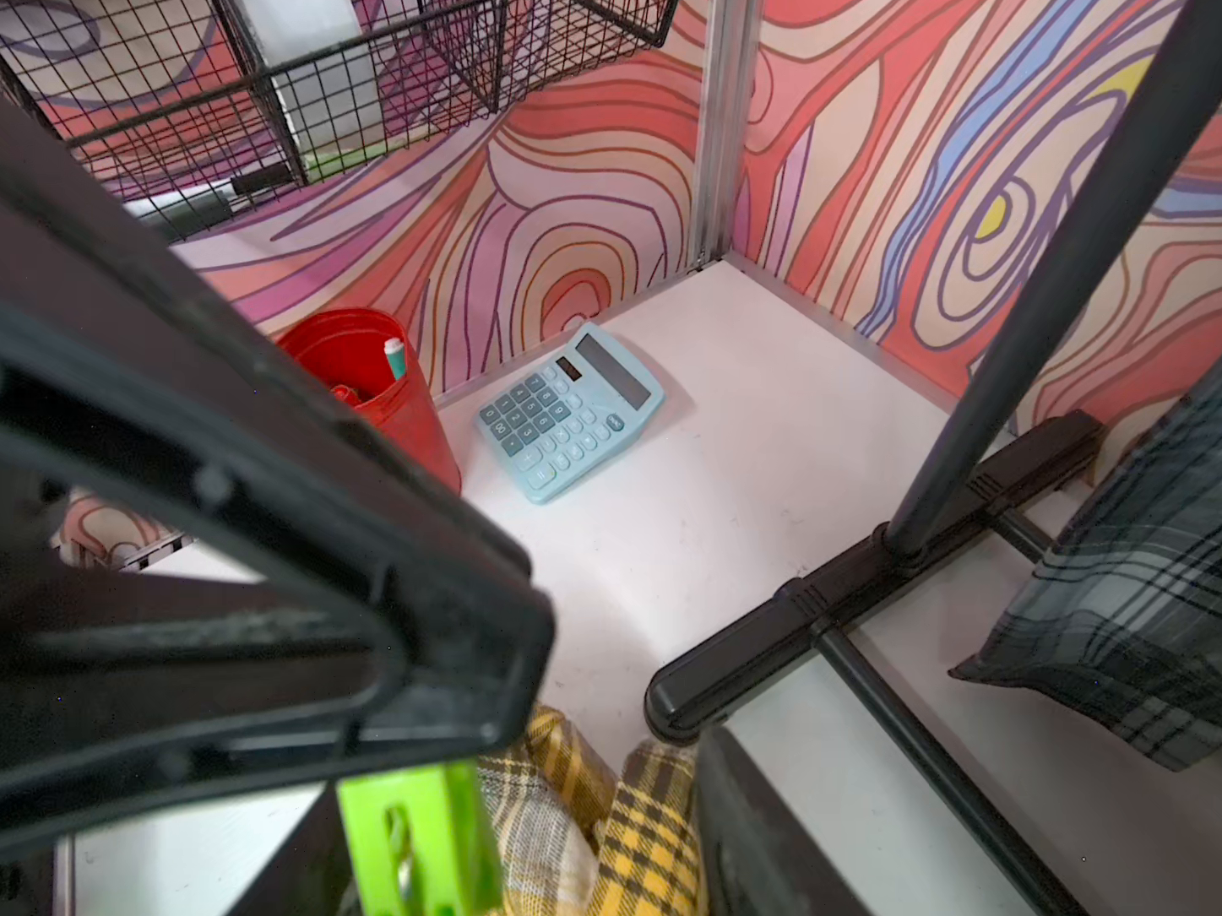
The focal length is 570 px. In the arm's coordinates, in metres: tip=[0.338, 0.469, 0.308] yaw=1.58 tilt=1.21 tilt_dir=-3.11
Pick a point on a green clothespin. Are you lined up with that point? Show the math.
Green clothespin: at (420, 851)
Going straight down, the gripper lands at: (580, 763)
Gap right in the picture ~ -0.015 m
Gap up in the picture ~ -0.017 m
Picture right, in the arm's axes = (cos(yaw), sin(yaw)) = (cos(1.58), sin(1.58)) = (-0.009, 1.000)
Picture up, in the arm's axes = (-sin(yaw), cos(yaw)) = (-1.000, -0.009)
Move = gap right * picture right + gap up * picture up = -0.015 * (-0.009, 1.000) + (-0.017) * (-1.000, -0.009) = (0.017, -0.015) m
Target = tip + move = (0.338, 0.469) + (0.017, -0.015) = (0.355, 0.454) m
Distance to move = sqrt(0.017**2 + (-0.015)**2) = 0.023 m
Lined up (within 0.02 m)? 0.023 >= 0.02, so no
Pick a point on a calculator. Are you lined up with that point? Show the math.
Calculator: at (570, 412)
Going straight down, the gripper lands at: (580, 763)
Gap right in the picture ~ -0.010 m
Gap up in the picture ~ 0.335 m
Picture right, in the arm's axes = (cos(yaw), sin(yaw)) = (cos(1.58), sin(1.58)) = (-0.009, 1.000)
Picture up, in the arm's axes = (-sin(yaw), cos(yaw)) = (-1.000, -0.009)
Move = gap right * picture right + gap up * picture up = -0.010 * (-0.009, 1.000) + 0.335 * (-1.000, -0.009) = (-0.335, -0.013) m
Target = tip + move = (0.338, 0.469) + (-0.335, -0.013) = (0.003, 0.456) m
Distance to move = sqrt((-0.335)**2 + (-0.013)**2) = 0.335 m
Lined up (within 0.02 m)? 0.335 >= 0.02, so no
